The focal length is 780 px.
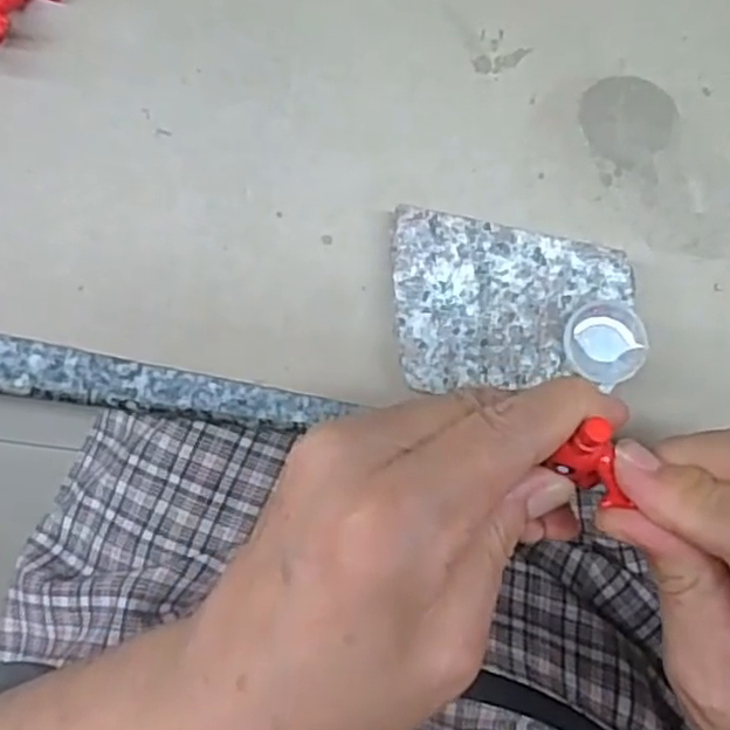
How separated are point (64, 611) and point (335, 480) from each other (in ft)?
0.78

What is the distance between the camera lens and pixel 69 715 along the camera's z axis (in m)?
0.21

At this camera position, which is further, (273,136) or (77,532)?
(77,532)

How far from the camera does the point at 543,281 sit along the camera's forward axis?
0.26m

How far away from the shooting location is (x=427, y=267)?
25.8 centimetres

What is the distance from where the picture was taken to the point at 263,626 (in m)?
0.18

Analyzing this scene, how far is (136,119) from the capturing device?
274 mm

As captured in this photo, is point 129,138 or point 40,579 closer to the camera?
point 129,138

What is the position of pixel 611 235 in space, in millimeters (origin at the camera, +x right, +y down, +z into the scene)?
(89, -47, 272)

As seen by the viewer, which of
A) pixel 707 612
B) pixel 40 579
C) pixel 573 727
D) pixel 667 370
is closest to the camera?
pixel 707 612

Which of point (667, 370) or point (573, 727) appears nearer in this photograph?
point (667, 370)

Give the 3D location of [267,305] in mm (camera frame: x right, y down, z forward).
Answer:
(-34, -21, 277)

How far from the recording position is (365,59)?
276 mm

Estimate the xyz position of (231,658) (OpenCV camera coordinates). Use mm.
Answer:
(-31, 68, 189)

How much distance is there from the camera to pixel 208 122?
27.5cm

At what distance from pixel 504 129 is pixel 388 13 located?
6.1cm

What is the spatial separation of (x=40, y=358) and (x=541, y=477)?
18.4 cm

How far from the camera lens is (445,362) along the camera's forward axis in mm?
258

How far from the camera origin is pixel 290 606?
0.584 ft

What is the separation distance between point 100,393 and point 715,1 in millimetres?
267

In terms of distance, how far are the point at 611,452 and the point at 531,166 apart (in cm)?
11.9

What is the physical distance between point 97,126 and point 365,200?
0.321 ft

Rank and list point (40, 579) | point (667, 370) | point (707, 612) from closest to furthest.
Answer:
point (707, 612)
point (667, 370)
point (40, 579)
